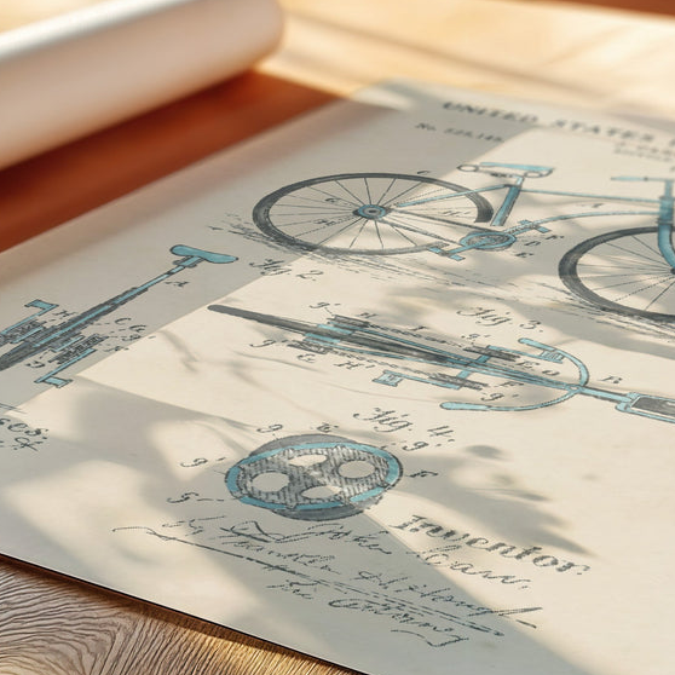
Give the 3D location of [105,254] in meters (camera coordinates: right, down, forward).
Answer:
(-0.11, -0.04, 0.78)

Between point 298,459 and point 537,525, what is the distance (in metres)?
0.09

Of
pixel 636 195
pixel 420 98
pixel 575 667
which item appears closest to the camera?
pixel 575 667

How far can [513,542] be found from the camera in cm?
55

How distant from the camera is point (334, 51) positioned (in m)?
1.11

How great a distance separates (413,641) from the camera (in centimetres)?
50

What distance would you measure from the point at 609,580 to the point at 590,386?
0.14m

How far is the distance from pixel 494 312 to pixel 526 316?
0.05 feet

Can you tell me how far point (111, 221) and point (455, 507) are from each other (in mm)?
327

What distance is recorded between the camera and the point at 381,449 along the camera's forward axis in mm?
601

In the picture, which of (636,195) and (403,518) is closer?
(403,518)

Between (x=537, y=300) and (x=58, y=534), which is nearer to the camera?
(x=58, y=534)

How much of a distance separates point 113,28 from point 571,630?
0.56m

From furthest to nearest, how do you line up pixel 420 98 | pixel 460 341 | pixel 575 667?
pixel 420 98
pixel 460 341
pixel 575 667

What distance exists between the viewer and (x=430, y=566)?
534mm

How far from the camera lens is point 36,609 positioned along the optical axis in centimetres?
52

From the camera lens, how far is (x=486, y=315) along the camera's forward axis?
28.1 inches

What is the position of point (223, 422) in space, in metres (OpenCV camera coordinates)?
(-0.04, 0.03, 0.62)

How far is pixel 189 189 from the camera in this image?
867 mm

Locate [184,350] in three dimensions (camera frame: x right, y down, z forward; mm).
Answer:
(-65, 5, 675)

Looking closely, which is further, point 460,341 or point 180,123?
point 180,123

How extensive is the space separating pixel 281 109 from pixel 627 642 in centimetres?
57

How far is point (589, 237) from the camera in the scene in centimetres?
80
